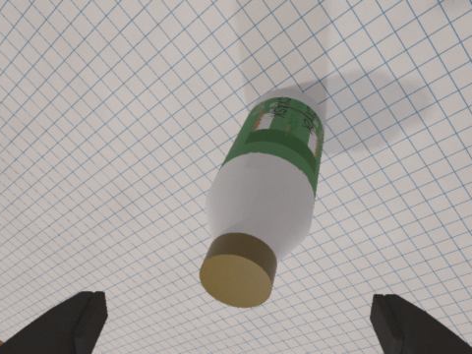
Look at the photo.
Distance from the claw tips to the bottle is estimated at 8.1 centimetres.
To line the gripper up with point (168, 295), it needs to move 7.4 centimetres to the left.
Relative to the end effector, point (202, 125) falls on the left.
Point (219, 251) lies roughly 6.0 centimetres from the fingertips.
